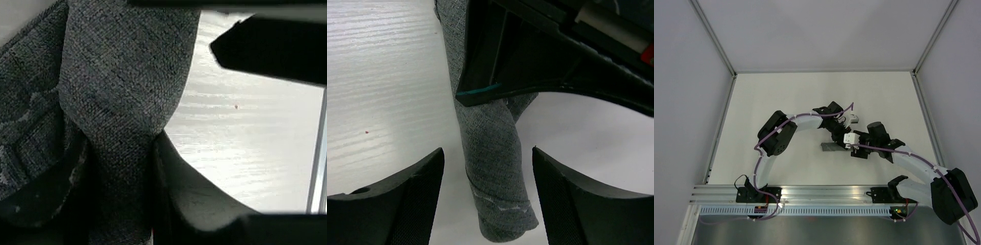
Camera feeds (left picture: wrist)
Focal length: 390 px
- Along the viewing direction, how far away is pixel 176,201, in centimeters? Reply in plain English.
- Along the camera's viewing axis, pixel 176,201 is 8.6 centimeters out.
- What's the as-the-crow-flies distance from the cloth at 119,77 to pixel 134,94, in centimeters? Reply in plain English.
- From the cloth at 119,77 to pixel 134,94 it is 0.7 centimeters.
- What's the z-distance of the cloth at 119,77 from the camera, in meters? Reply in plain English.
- From the viewpoint of this photo, the cloth at 119,77 is 0.121 meters away.
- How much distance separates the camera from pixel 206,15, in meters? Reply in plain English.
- The depth of pixel 206,15 is 0.187 meters.
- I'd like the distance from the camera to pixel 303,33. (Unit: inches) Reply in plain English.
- The distance between the lens and pixel 303,33 is 5.6 inches.
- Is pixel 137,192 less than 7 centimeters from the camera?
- No
